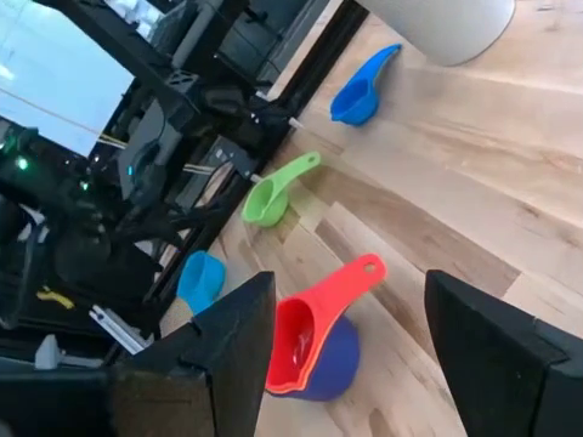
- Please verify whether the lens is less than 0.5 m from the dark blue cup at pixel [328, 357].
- Yes
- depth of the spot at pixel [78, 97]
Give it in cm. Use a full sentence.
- From the lens, the spot at pixel [78, 97] is about 283.2 cm away.
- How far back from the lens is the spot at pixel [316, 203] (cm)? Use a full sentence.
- Looking through the camera, the spot at pixel [316, 203] is about 48.7 cm away.
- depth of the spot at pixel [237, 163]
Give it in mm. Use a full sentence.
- The spot at pixel [237, 163] has a depth from the camera of 688 mm.
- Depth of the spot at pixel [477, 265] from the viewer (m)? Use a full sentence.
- From the lens, the spot at pixel [477, 265] is about 0.286 m away.
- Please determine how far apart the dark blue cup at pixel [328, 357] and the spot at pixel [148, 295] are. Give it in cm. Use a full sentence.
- From the dark blue cup at pixel [328, 357] to the spot at pixel [148, 295] it is 49.7 cm.
